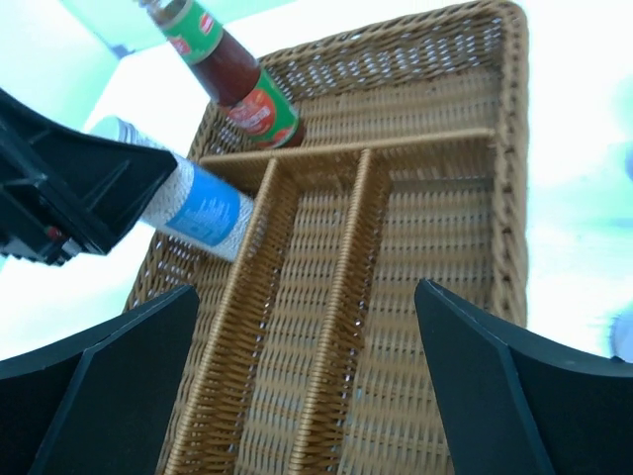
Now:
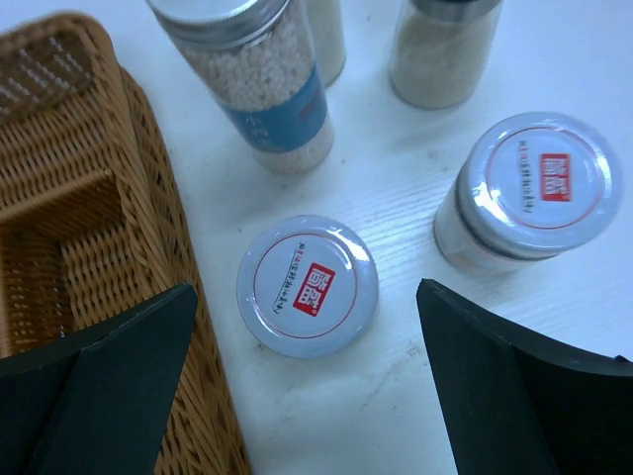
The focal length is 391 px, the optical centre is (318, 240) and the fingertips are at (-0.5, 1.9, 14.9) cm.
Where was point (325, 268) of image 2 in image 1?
out of view
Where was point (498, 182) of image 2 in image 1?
out of view
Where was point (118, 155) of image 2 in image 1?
[506, 120]
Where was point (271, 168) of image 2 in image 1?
out of view
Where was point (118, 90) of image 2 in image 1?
[525, 65]
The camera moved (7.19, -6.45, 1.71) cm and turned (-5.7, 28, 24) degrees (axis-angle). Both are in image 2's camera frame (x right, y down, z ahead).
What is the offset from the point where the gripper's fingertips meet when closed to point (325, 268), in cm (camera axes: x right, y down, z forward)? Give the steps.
In image 1: out of view, so can't triangulate
Depth ≈ 19.7 cm
Right of the camera = (x - centre x) × depth / focal length = (325 - 318) × 19.7 / 391 = 0.4 cm
Down from the camera = (y - centre y) × depth / focal length = (268 - 240) × 19.7 / 391 = 1.4 cm
Offset = (right, down, depth) - fingertips = (0.4, 1.4, 19.7) - (-0.5, 1.9, 14.9) = (0.9, -0.5, 4.8) cm
Between the fingers? no
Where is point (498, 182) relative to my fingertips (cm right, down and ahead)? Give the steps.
In image 1: out of view, so can't triangulate
Depth ≈ 15.9 cm
Right of the camera = (x - centre x) × depth / focal length = (498 - 318) × 15.9 / 391 = 7.3 cm
Down from the camera = (y - centre y) × depth / focal length = (182 - 240) × 15.9 / 391 = -2.4 cm
Offset = (right, down, depth) - fingertips = (7.3, -2.4, 15.9) - (-0.5, 1.9, 14.9) = (7.8, -4.3, 1.0) cm
Between the fingers? no
